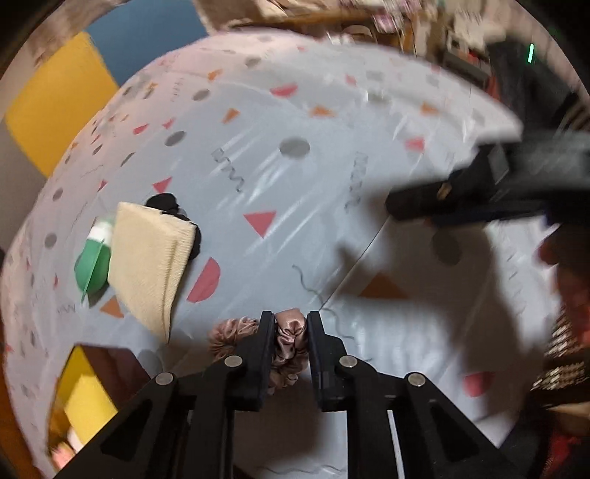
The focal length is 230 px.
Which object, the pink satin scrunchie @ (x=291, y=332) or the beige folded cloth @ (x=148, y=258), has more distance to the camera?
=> the beige folded cloth
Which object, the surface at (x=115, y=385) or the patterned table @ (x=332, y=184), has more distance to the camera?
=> the patterned table @ (x=332, y=184)
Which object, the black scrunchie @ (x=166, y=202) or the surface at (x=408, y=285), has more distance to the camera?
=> the black scrunchie @ (x=166, y=202)
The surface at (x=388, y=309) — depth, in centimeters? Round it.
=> It's about 15 cm away.
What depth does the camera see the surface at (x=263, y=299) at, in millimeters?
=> Approximately 166 mm.
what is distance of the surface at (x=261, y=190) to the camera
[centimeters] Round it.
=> The camera is 20 cm from the surface at (x=261, y=190).
